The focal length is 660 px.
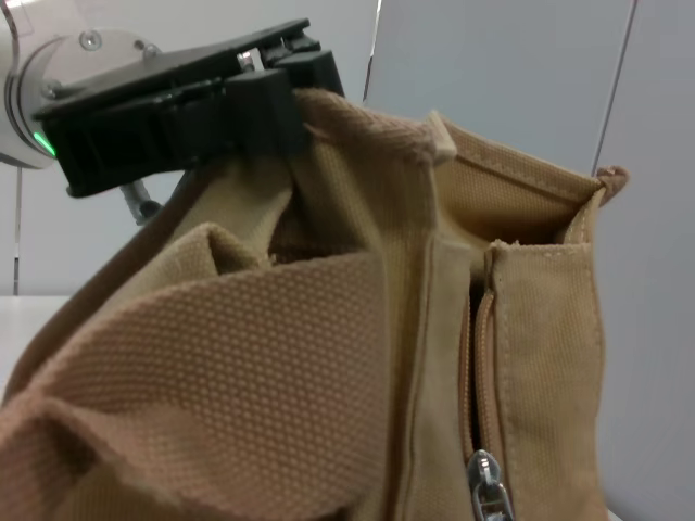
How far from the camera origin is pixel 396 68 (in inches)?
32.75

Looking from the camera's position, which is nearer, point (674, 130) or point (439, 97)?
point (674, 130)

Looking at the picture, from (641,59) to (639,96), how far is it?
0.03 m

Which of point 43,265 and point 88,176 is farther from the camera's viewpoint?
point 43,265

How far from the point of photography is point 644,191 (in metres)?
0.53

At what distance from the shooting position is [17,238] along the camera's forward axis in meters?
0.72

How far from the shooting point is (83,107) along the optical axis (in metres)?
0.15

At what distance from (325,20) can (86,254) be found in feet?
1.33

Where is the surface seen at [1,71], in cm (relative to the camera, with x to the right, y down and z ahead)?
(-15.1, -8.2, 28.4)

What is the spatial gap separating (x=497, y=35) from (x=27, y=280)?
1.880 ft

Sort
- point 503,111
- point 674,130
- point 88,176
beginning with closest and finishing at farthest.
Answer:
point 88,176, point 674,130, point 503,111

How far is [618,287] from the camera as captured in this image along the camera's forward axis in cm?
55.7

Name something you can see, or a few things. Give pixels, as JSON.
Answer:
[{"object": "zipper", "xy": [477, 359]}]

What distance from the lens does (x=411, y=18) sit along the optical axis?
80.4 cm

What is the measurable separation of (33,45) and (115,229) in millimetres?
512

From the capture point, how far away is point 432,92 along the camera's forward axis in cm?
77.1

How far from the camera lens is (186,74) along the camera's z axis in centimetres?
15.4

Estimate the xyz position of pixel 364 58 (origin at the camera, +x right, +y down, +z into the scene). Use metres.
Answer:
(0.013, -0.270, 0.872)
